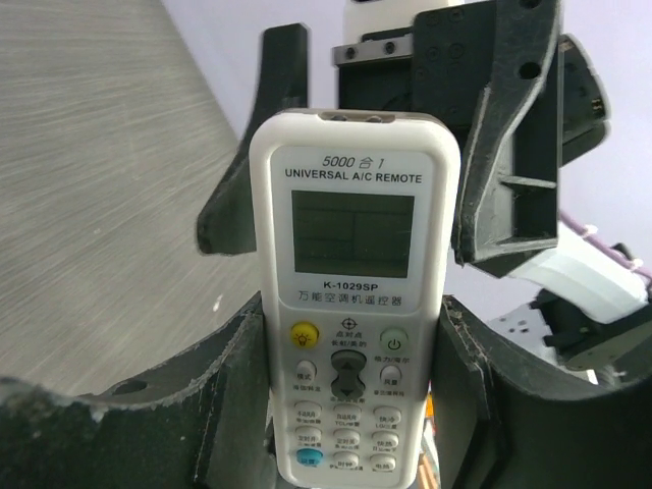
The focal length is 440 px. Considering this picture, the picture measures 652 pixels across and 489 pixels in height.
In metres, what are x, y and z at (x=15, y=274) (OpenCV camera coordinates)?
(-0.228, 0.022, 0.345)

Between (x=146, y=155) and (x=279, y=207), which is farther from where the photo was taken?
(x=146, y=155)

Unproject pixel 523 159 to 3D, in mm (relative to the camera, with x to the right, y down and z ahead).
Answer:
(79, -34, 169)

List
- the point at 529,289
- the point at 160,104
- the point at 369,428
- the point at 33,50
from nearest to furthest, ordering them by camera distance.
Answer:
the point at 369,428 < the point at 33,50 < the point at 160,104 < the point at 529,289

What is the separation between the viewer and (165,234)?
50.8 centimetres

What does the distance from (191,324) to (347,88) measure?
354 mm

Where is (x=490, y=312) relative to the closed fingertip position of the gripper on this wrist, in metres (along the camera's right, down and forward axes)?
(0.314, 0.115, 0.692)

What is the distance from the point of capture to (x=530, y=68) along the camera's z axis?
0.151 meters

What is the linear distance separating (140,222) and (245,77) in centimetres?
38.0

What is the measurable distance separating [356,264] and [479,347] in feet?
0.116

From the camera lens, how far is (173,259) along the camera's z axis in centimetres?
50.5

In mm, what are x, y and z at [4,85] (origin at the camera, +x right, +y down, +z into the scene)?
(-271, -135, 397)

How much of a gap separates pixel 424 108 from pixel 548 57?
5.5 centimetres

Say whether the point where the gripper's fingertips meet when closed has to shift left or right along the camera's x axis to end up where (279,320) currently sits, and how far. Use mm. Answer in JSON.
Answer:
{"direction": "left", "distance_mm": 23}

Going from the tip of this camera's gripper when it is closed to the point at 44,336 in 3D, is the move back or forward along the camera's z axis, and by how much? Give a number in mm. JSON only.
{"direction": "forward", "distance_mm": 197}

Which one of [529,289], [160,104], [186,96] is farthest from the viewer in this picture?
[529,289]

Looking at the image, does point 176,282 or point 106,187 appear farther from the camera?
point 176,282

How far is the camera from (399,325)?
11.4cm

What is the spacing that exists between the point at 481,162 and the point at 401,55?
9.6 centimetres

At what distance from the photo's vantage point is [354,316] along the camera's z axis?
11.5 centimetres

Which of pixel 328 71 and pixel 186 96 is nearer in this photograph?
pixel 186 96

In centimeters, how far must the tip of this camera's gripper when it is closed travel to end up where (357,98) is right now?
11.5

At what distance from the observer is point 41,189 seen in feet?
1.282

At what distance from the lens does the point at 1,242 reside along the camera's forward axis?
1.132 ft

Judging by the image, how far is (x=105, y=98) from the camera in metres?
0.502

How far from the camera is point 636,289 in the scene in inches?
15.67

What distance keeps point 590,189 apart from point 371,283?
0.760 m
